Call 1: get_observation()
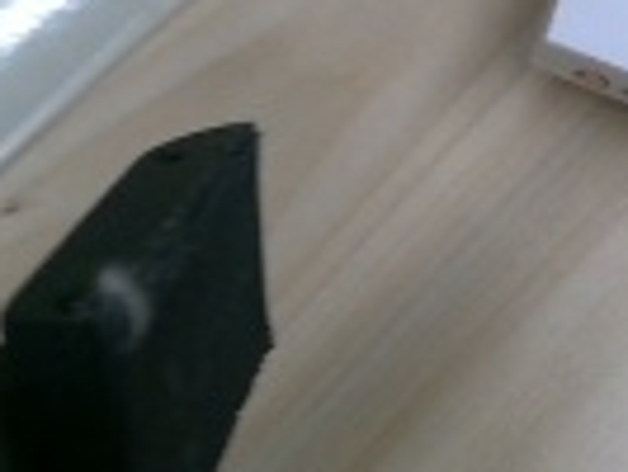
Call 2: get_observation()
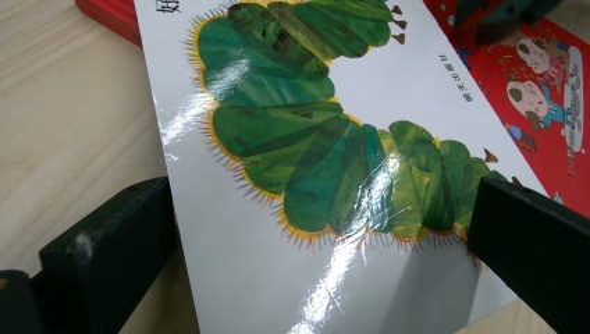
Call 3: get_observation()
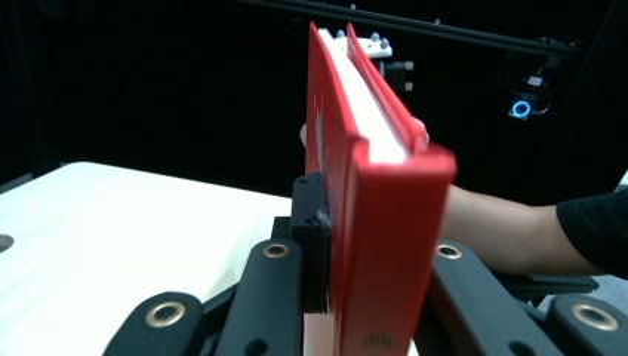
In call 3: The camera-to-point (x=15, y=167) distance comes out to one hundred thirty-five centimetres.
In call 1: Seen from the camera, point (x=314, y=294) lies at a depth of eighteen centimetres.
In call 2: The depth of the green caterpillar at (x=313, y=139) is nine centimetres.
